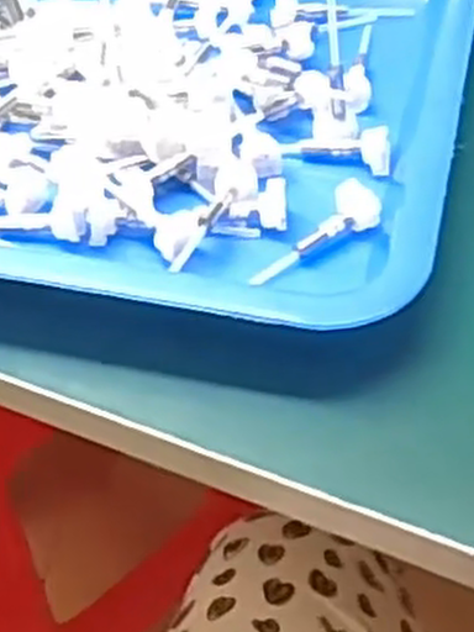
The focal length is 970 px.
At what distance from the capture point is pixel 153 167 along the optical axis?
385mm

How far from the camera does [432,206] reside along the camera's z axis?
34.5 cm

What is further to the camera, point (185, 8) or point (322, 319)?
point (185, 8)

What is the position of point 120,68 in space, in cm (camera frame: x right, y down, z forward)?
(-4.8, -10.3, 39.6)

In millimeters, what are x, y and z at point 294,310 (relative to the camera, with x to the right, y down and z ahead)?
(18, -2, 317)

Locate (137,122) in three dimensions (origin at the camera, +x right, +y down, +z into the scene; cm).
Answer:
(-4.0, -7.8, 38.9)

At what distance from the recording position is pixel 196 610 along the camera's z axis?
22.12 inches

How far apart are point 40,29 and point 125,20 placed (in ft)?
0.132

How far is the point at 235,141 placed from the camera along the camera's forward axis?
400 mm

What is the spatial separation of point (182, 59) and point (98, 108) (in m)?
0.046

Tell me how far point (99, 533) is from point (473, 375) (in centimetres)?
81.1

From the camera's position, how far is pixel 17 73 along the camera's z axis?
1.360 feet

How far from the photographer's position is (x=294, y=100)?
1.369 feet

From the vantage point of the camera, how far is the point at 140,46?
0.415m

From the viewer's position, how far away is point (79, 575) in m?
1.093

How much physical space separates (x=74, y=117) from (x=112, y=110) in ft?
0.057

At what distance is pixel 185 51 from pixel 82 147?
6.9 cm

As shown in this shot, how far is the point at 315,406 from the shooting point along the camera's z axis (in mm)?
345
